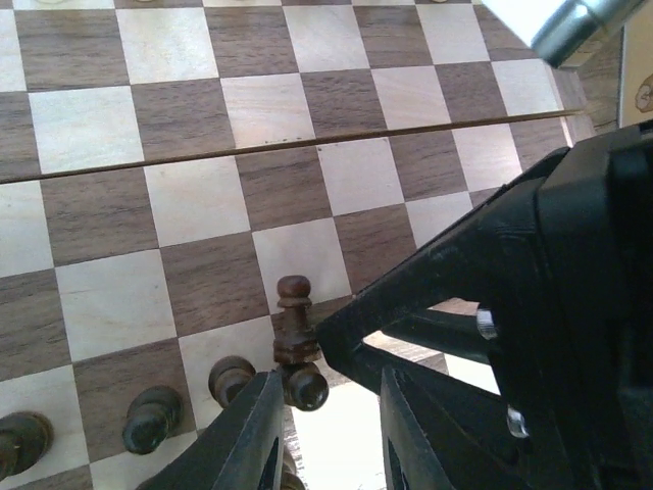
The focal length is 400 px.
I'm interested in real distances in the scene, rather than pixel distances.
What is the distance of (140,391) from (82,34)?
122 millimetres

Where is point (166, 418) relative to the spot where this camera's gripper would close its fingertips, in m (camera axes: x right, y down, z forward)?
(-0.044, 0.010, 0.009)

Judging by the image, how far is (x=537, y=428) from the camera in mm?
69

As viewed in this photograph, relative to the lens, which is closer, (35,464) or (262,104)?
(35,464)

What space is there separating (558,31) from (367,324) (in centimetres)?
7.3

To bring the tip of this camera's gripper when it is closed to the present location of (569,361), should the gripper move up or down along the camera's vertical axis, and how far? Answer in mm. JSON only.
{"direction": "up", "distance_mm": 17}

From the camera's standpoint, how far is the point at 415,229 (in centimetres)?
15.8

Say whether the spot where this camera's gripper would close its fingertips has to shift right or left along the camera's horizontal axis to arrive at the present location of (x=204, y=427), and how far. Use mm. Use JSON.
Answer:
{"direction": "left", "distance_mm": 41}

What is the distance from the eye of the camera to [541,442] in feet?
0.23

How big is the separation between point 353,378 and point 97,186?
0.333 feet

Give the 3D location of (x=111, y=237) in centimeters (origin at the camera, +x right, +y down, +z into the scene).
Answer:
(-7.0, -0.4, 12.8)

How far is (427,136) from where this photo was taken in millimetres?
167

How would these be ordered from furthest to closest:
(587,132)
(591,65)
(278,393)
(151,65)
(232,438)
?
1. (591,65)
2. (587,132)
3. (151,65)
4. (278,393)
5. (232,438)

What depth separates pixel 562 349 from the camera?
2.38 inches

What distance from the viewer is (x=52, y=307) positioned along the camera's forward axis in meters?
0.12

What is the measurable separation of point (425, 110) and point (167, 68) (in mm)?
102

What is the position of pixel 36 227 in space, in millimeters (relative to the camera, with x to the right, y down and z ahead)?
(-91, -7, 122)

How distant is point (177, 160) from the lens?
0.14 metres

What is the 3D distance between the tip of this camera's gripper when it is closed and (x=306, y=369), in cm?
2.6

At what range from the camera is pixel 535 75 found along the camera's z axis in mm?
189

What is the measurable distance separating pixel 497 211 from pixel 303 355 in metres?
0.08

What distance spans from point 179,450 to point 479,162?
0.516 ft

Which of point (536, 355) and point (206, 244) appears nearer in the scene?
point (536, 355)

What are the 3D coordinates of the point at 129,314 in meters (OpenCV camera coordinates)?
(-0.064, 0.021, 0.126)

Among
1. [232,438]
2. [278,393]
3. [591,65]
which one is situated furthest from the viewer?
[591,65]

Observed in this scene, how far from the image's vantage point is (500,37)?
0.19 metres

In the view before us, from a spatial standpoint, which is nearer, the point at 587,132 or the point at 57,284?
the point at 57,284
